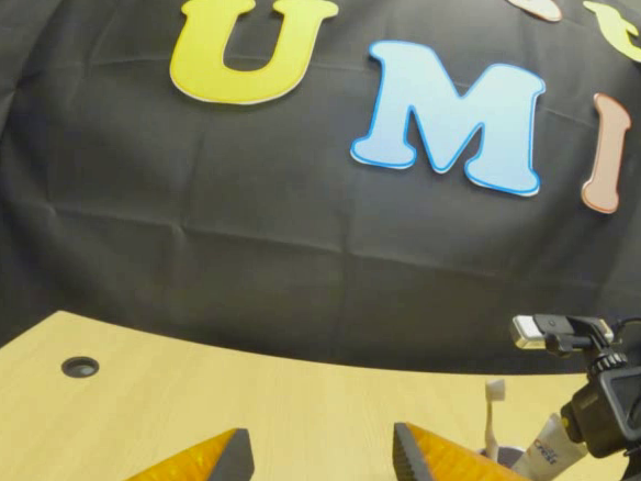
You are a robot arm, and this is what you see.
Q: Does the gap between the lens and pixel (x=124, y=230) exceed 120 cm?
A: No.
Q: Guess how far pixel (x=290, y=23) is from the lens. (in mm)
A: About 664 mm.
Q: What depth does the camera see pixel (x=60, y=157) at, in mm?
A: About 645 mm.
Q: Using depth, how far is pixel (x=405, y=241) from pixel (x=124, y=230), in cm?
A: About 58.3 cm.
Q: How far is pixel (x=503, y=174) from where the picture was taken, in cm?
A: About 66.5 cm.
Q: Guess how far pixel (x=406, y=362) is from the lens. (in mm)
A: About 697 mm.
